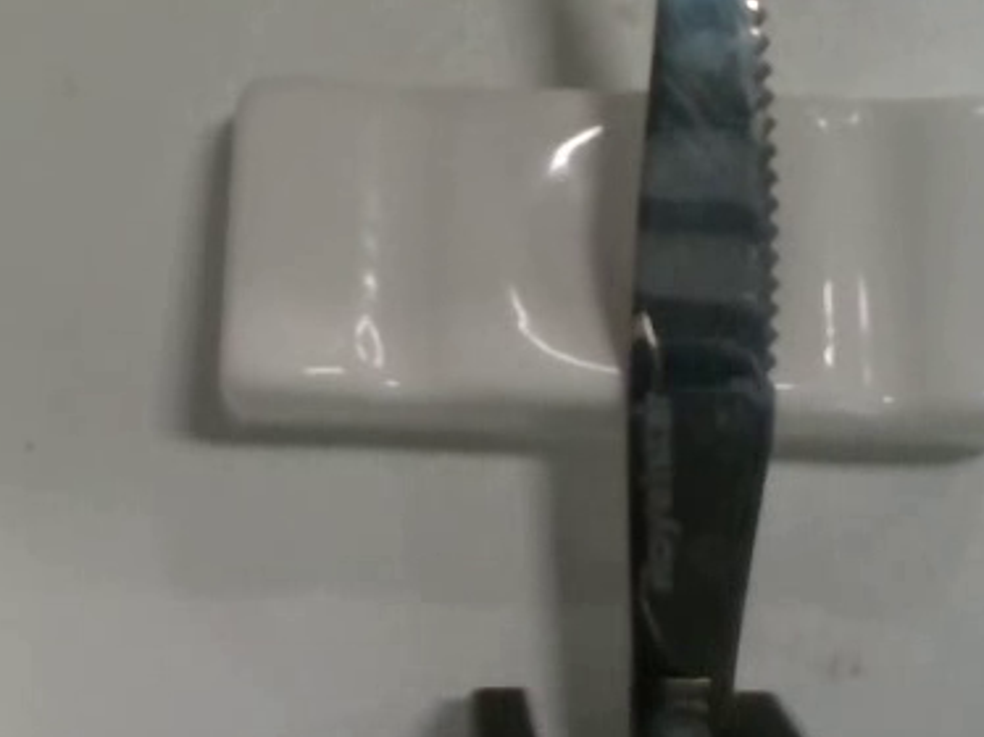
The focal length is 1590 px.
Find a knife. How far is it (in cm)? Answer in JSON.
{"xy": [701, 346], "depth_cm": 19.3}
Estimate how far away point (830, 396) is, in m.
0.199
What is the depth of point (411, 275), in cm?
19.9
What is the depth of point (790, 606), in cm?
21.3
